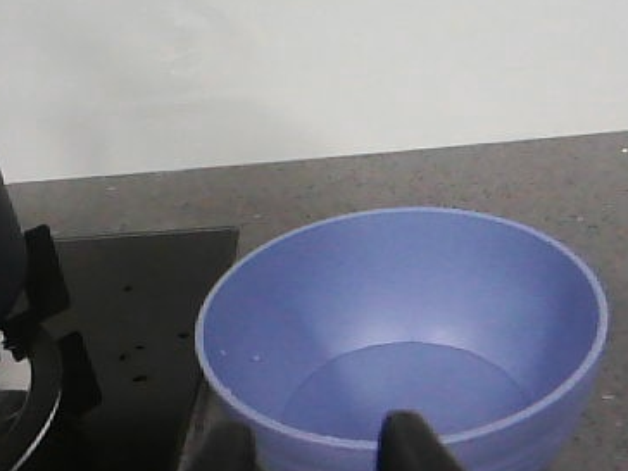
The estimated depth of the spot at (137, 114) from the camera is 23.4 in.
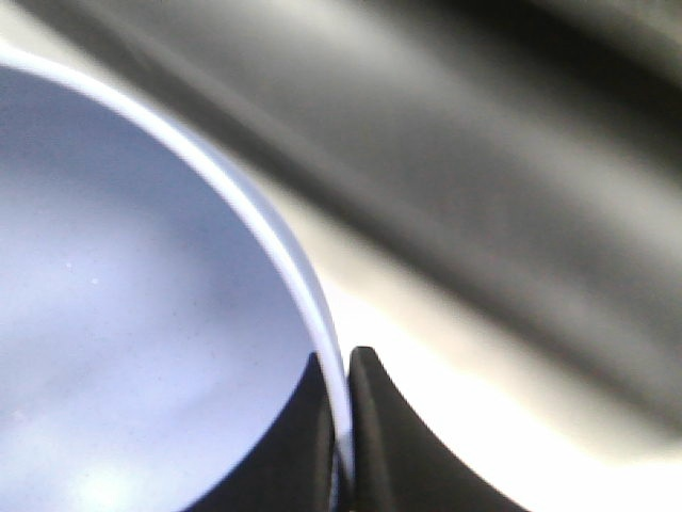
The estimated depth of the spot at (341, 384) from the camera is 3.8 in.
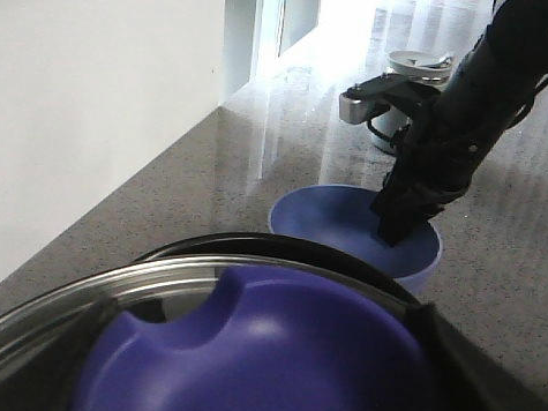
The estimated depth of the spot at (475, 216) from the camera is 25.9 in.
